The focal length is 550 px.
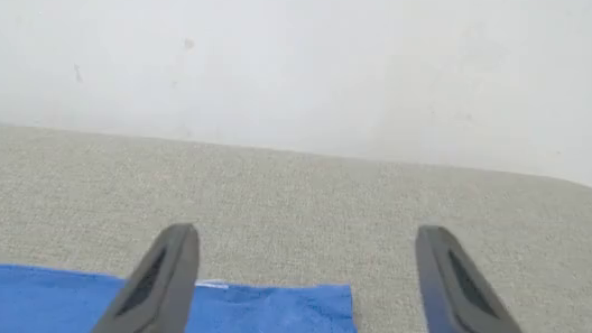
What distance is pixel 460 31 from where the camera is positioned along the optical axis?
1.868ft

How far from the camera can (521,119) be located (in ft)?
2.040

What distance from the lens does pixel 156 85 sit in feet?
2.047

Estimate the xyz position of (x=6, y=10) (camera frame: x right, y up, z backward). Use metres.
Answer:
(-0.303, 0.163, -0.583)

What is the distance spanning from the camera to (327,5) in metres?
0.562

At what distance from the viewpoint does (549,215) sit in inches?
17.68

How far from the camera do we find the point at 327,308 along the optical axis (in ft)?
1.049

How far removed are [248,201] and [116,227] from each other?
9.6 centimetres

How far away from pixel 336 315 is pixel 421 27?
0.357 metres

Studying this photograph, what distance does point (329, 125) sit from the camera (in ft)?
2.104

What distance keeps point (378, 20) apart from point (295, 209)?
0.828 ft

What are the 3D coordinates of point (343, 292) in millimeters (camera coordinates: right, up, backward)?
(29, -76, -331)

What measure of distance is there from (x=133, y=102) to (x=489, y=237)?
420 millimetres

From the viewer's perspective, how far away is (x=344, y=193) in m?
0.440

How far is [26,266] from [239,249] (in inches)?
4.98

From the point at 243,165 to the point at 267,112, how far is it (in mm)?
182

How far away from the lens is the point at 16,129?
492 mm

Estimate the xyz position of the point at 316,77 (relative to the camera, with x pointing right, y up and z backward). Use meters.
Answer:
(0.023, 0.097, -0.609)
